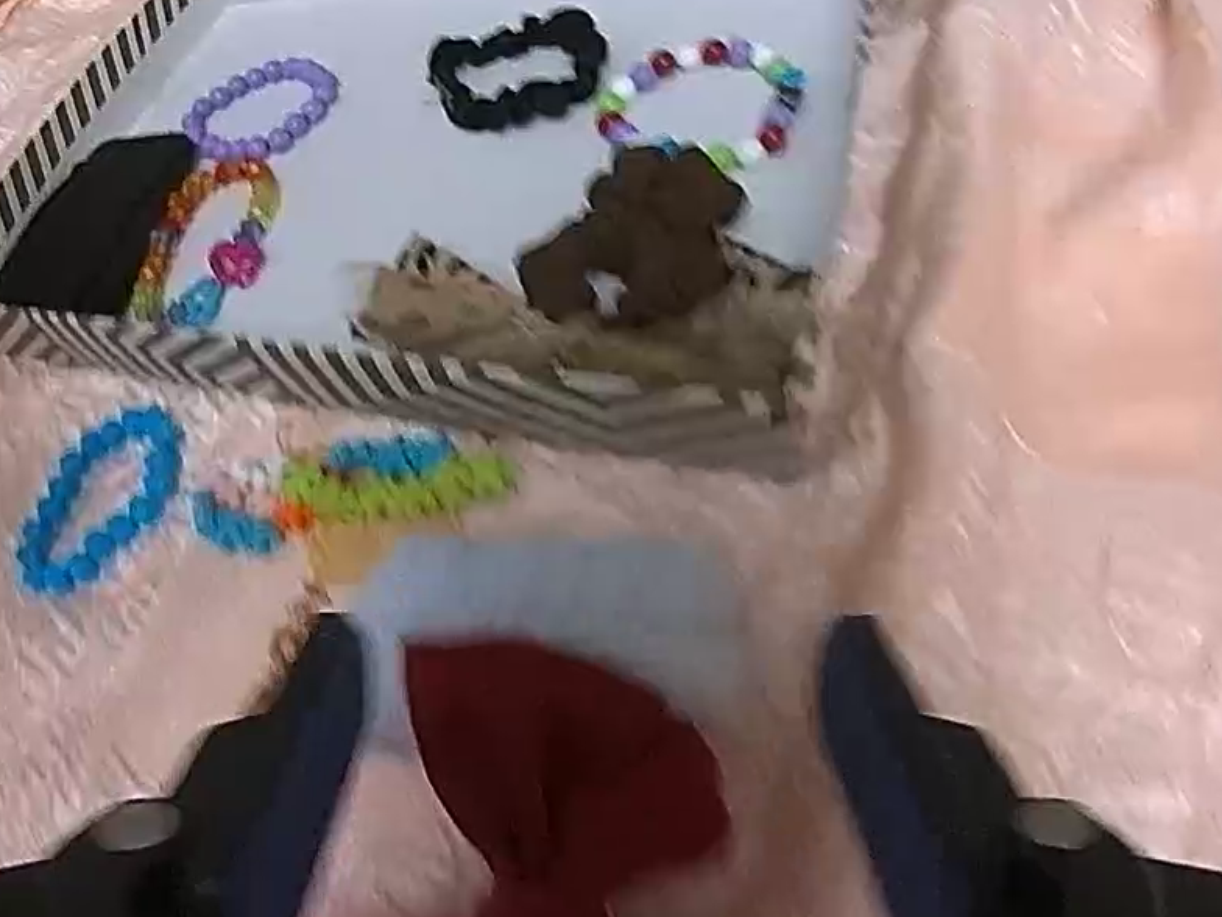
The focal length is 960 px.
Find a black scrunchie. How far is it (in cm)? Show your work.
Position in the image: (572, 30)
Opposite edges: (438, 93), (609, 50)
Size in the image = sqrt((609 - 438)^2 + (93 - 50)^2) = 176 px
Real size: about 6.4 cm
Distance = focal length * real size / size in the image = 960 * 6.4 / 176 = 34.9 cm
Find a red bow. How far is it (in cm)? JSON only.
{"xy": [565, 769], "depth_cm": 15.0}
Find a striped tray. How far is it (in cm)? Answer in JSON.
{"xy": [572, 409], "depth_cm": 22.7}
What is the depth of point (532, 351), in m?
0.238
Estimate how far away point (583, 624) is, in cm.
18.0
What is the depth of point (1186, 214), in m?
0.240
